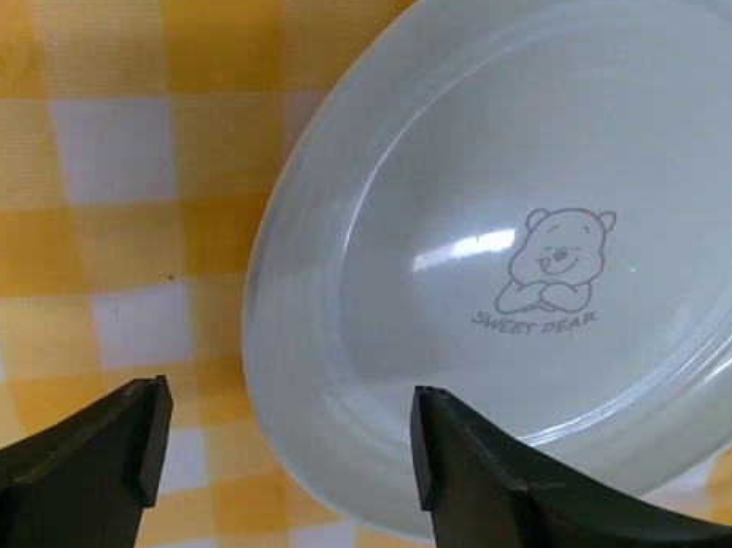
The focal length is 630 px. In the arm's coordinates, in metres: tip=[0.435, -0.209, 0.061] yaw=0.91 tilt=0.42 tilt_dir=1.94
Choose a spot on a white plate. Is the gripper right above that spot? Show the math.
White plate: pixel (550, 227)
Spot straight below the gripper: (271, 352)
Offset right in the image: about 0.085 m
Offset up in the image: about 0.024 m
Image right, in the arm's axes = (cos(yaw), sin(yaw)) = (cos(0.91), sin(0.91)) = (0.614, 0.790)
Image up, in the arm's axes = (-sin(yaw), cos(yaw)) = (-0.790, 0.614)
Move = offset right * image right + offset up * image up = 0.085 * (0.614, 0.790) + 0.024 * (-0.790, 0.614) = (0.033, 0.082) m
New position = tip + move = (0.435, -0.209) + (0.033, 0.082) = (0.468, -0.127) m
Length of the move = sqrt(0.033^2 + 0.082^2) = 0.088 m
Lined up (within 0.02 m)? 0.088 >= 0.02, so no
